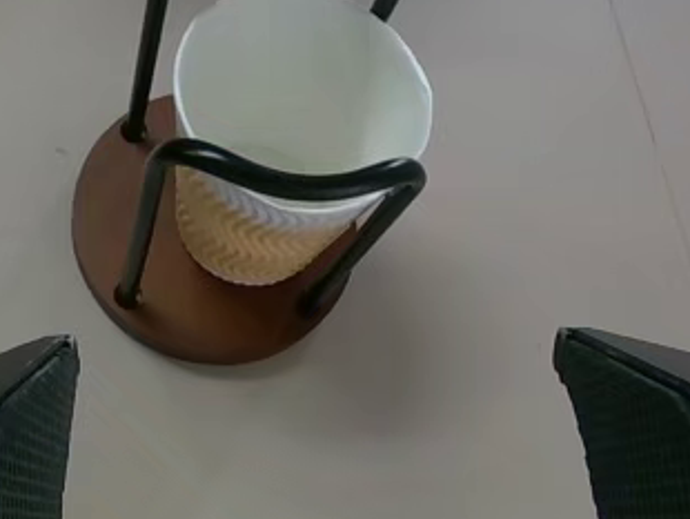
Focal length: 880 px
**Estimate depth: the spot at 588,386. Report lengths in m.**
0.103 m

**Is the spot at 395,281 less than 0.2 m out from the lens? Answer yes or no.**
no

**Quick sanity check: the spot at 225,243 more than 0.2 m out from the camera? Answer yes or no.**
yes

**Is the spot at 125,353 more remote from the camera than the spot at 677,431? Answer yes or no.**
yes

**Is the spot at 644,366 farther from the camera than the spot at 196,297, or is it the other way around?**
the spot at 196,297

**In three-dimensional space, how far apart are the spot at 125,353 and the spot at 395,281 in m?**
0.105 m

